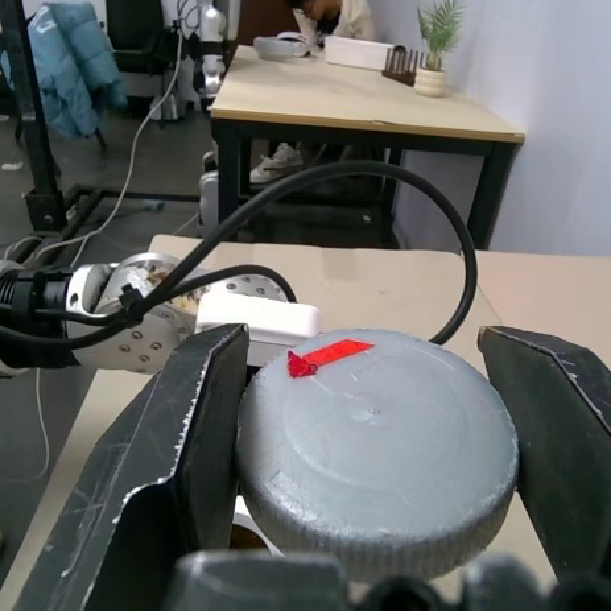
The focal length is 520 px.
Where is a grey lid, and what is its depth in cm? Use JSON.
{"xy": [378, 459], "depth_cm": 7.5}
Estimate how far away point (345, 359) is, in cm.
9.2
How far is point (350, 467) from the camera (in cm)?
7.4
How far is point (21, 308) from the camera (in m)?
0.287
